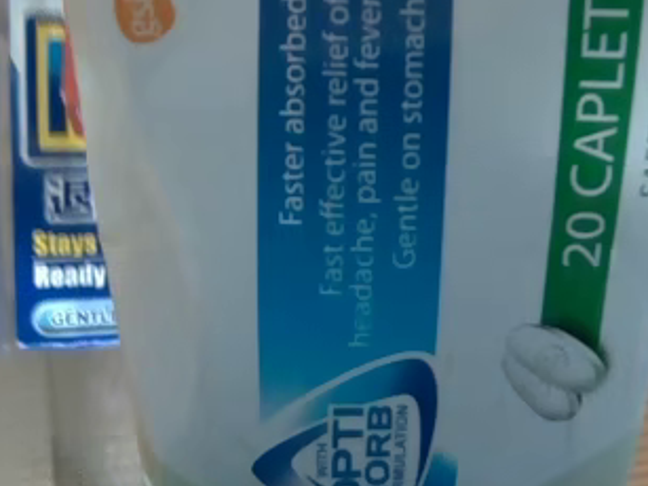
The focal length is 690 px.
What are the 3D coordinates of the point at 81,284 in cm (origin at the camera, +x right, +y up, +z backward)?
(-6.4, -1.1, -18.4)

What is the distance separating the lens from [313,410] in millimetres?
63

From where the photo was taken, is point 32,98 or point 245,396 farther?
point 32,98

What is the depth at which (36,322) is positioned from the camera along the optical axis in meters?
0.181

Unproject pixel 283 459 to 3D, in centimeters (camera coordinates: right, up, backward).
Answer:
(-0.4, -2.0, -6.4)

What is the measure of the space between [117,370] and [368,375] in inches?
6.66

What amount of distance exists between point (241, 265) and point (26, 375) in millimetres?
173

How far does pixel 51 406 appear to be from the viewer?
209 mm

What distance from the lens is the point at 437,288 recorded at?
0.196 feet

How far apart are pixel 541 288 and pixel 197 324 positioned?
31mm

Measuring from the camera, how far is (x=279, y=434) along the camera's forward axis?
6.3 cm

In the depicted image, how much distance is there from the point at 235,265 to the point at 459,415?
2.4 cm

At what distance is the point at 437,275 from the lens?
0.195 ft

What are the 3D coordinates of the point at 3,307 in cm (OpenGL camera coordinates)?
(-9.6, -2.0, -20.9)

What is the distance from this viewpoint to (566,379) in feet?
0.199

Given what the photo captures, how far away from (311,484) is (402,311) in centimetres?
1.9

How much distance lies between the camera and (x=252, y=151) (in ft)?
0.193

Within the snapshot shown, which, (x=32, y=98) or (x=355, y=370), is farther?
(x=32, y=98)

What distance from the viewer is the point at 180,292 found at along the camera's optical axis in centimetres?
6.2

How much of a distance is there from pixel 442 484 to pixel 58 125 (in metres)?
0.157
